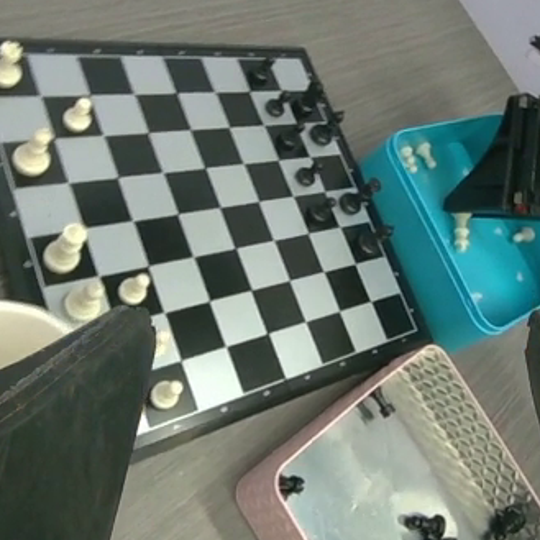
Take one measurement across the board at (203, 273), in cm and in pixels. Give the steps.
Actual span ≈ 27.6 cm
Edges: (119, 44), (254, 412)
Span in the image = √((254 − 119)² + (412 − 44)²) = 392 px
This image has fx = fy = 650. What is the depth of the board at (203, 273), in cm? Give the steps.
Depth = focal length × actual span ÷ span in the image = 650 × 27.6 ÷ 392 = 45.8 cm
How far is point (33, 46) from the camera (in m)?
0.42
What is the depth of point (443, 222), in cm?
60.2
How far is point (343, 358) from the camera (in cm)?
46.0
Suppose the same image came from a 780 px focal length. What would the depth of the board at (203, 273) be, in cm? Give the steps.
Depth = focal length × actual span ÷ span in the image = 780 × 27.6 ÷ 392 = 54.9 cm
